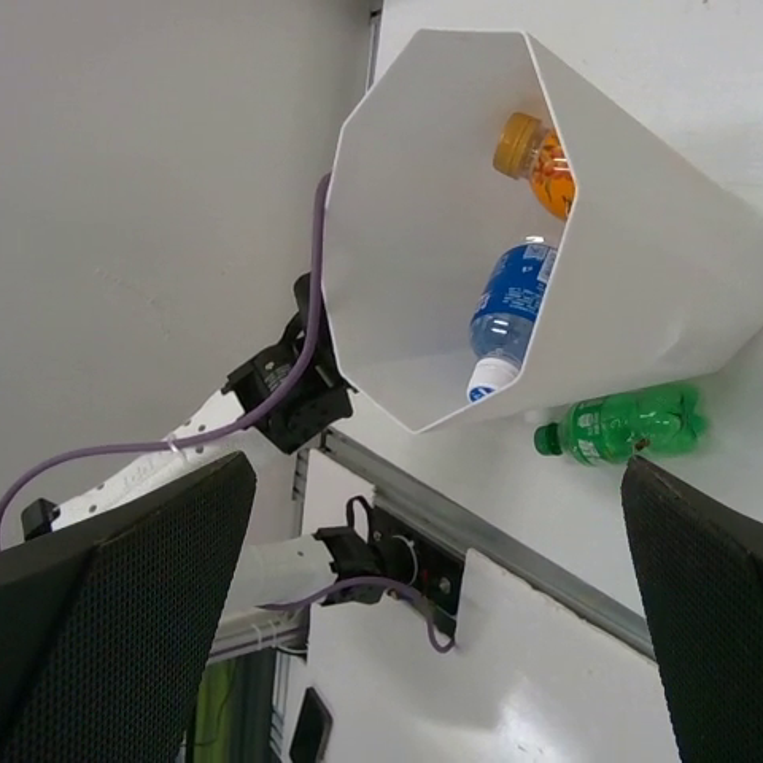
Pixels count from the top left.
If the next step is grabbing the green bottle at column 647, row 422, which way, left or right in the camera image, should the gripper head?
right
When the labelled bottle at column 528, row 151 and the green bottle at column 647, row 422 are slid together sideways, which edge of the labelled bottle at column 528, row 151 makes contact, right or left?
right
